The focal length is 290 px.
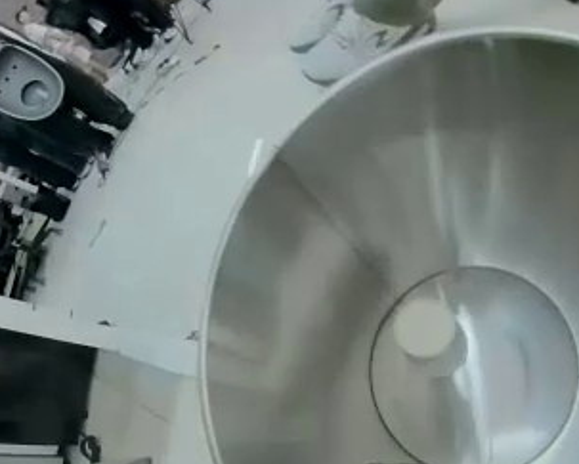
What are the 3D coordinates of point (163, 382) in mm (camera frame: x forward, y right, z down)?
(543, -285, 328)

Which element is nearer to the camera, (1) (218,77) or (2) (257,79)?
(2) (257,79)

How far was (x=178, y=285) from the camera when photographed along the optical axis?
2.119 feet

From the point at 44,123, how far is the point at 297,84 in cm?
155.5

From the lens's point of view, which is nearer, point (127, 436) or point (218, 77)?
point (127, 436)

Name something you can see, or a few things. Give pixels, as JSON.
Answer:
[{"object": "paper cup", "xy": [423, 333]}, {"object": "steel trash bin", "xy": [295, 283]}]

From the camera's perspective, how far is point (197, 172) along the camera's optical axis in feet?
2.714

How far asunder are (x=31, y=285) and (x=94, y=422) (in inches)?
84.60

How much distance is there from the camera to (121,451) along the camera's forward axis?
0.520m

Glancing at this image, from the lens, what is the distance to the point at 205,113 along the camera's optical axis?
3.242 ft

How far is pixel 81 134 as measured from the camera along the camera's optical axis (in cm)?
153.7

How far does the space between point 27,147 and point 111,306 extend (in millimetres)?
1738

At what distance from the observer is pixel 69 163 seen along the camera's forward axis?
183.6cm

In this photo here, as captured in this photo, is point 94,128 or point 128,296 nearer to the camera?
point 128,296

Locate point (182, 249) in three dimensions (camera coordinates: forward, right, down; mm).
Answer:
(704, -268, 35)

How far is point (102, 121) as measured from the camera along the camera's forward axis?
1.583 m

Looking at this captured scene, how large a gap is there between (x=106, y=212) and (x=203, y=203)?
31.73 inches

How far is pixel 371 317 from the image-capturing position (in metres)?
0.377
